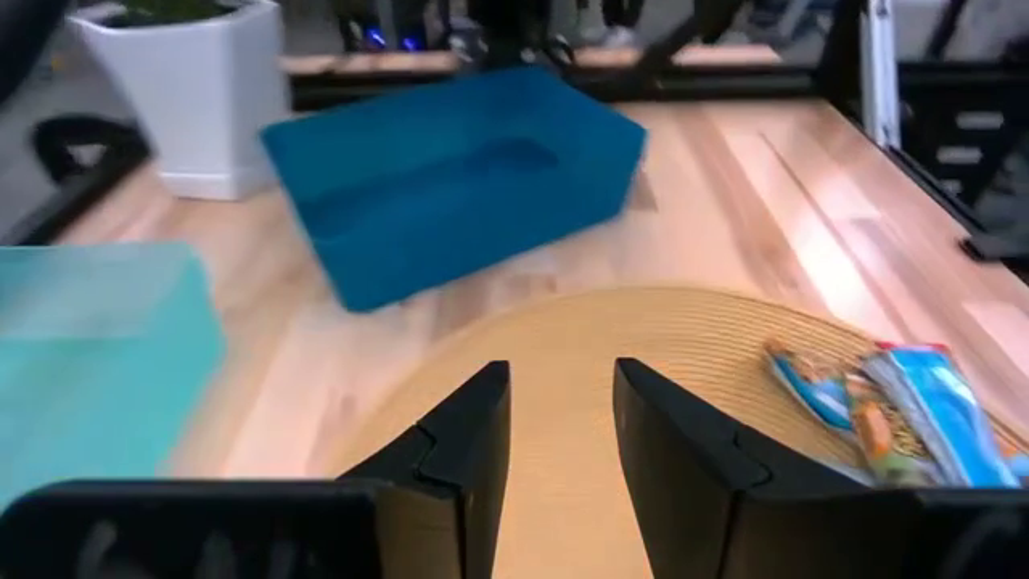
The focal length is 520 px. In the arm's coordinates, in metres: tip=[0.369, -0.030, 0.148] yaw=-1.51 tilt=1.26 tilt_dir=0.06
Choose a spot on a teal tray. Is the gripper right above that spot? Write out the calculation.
Teal tray: pixel (108, 338)
Going straight down, the gripper lands: below the picture
Offset right in the picture ≈ -0.278 m
Offset up in the picture ≈ 0.172 m
Picture right, in the arm's axes = (cos(yaw), sin(yaw)) = (cos(-1.51), sin(-1.51)) = (0.061, -0.998)
Picture up, in the arm's axes = (-sin(yaw), cos(yaw)) = (0.998, 0.061)
Move = offset right * picture right + offset up * picture up = -0.278 * (0.061, -0.998) + 0.172 * (0.998, 0.061) = (0.155, 0.288) m
Goal = tip + move = (0.369, -0.030) + (0.155, 0.288) = (0.524, 0.258) m
Length of the move = sqrt(0.155^2 + 0.288^2) = 0.327 m
Lined up (within 0.02 m)? 0.327 >= 0.02, so no
